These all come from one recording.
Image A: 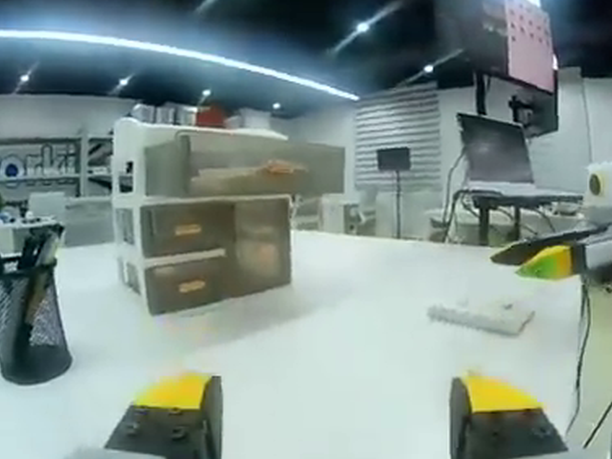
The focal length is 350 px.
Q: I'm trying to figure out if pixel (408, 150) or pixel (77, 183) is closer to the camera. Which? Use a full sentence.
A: Comparing pixel (408, 150) and pixel (77, 183), the smaller distance from the camera belongs to pixel (77, 183).
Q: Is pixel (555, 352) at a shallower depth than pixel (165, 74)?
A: Yes
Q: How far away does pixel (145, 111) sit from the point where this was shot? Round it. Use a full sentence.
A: The distance between the camera and pixel (145, 111) comes out to 4.7 m.
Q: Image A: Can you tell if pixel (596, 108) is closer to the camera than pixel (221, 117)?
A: Yes
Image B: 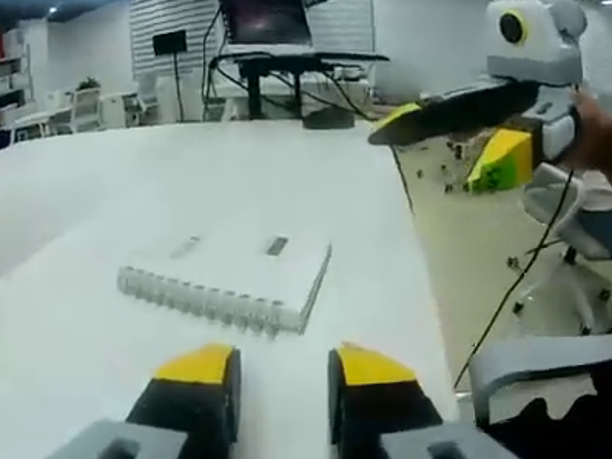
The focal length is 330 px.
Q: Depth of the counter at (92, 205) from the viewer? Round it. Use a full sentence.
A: Along the camera's viewing axis, the counter at (92, 205) is 0.3 m out.
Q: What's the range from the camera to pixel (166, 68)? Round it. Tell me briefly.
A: The distance between the lens and pixel (166, 68) is 4.3 m.
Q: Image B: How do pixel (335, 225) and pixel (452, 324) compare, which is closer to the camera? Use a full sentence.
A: Between pixel (335, 225) and pixel (452, 324), the one more in the foreground is pixel (335, 225).
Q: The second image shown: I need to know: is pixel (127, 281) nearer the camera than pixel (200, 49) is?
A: Yes
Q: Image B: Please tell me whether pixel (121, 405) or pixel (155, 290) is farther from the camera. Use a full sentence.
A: As for pixel (121, 405) and pixel (155, 290), the farther away is pixel (155, 290).
